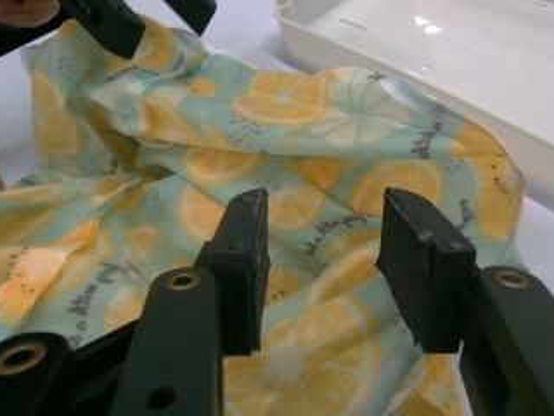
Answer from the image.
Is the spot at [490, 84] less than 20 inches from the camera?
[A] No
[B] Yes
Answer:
[B] Yes
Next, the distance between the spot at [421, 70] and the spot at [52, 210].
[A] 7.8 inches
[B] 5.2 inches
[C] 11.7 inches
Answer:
[C] 11.7 inches
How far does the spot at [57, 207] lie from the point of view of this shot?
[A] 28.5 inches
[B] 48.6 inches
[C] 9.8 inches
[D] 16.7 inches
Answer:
[C] 9.8 inches
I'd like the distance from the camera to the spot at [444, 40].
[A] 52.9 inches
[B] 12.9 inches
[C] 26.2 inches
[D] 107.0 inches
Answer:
[B] 12.9 inches
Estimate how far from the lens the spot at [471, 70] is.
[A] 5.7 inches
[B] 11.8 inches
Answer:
[B] 11.8 inches
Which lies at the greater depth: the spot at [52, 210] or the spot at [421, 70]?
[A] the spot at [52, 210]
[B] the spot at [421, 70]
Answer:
[B] the spot at [421, 70]
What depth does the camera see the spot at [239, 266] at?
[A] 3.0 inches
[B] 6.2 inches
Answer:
[A] 3.0 inches
